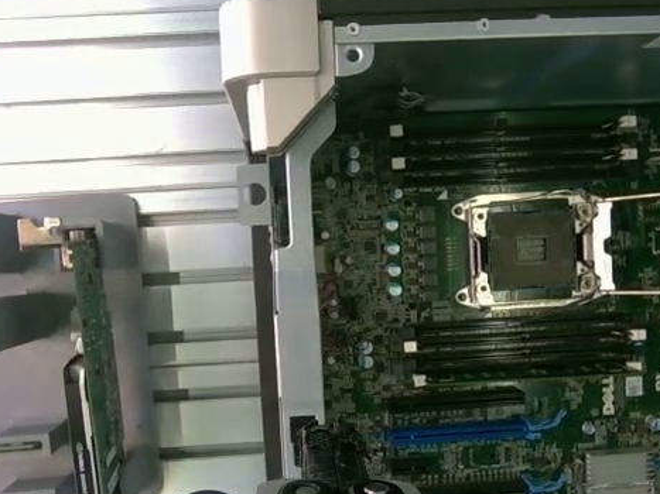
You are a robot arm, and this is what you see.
In this image, the depth of pixel <164, 323> is roughly 14.5 inches.
The camera sees pixel <54, 397> at a depth of 14.0 inches.
The distance from the camera to pixel <560, 67> is 11.3 inches.
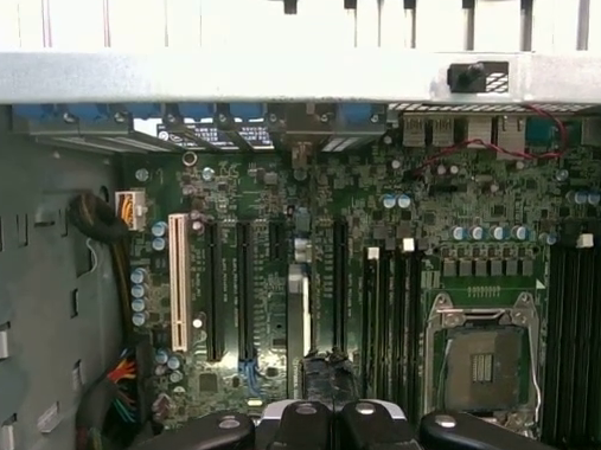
In this image, the depth of pixel <542, 250> is roughly 12.0 inches.
The camera sees pixel <485, 251> at a depth of 12.0 inches.
The distance from the camera to pixel <461, 20> is 12.3 inches.
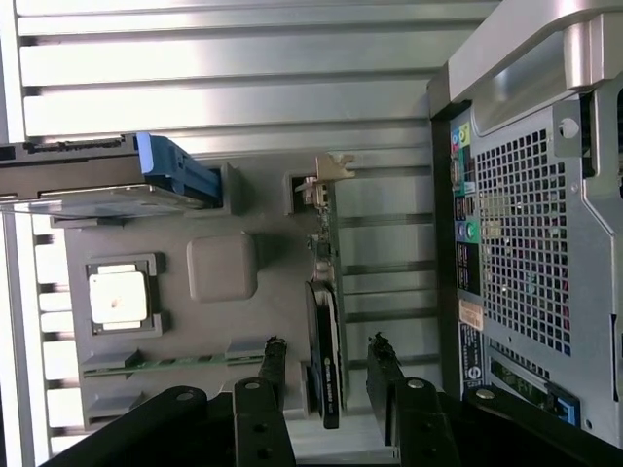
In this image, the depth of pixel <429, 343> is roughly 12.6 inches.
The camera sees pixel <516, 348> at a depth of 8.7 inches.
The distance from the camera to pixel <486, 405> is 3.7 inches.
